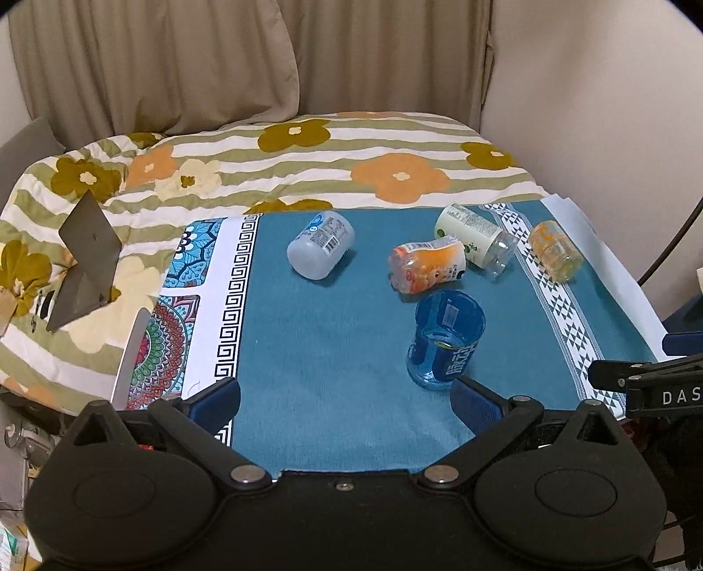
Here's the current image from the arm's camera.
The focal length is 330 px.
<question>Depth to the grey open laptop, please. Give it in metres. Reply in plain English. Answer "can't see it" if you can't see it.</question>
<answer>About 0.571 meters.</answer>
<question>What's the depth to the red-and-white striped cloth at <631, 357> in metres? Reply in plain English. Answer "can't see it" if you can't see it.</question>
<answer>can't see it</answer>
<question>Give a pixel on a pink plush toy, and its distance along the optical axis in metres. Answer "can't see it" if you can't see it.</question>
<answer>can't see it</answer>
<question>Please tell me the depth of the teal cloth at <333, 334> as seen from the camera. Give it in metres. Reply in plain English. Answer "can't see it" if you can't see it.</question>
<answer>I'd estimate 0.376 meters.</answer>
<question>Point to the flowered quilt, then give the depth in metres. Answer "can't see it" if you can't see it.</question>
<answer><308, 162>, 0.983 meters</answer>
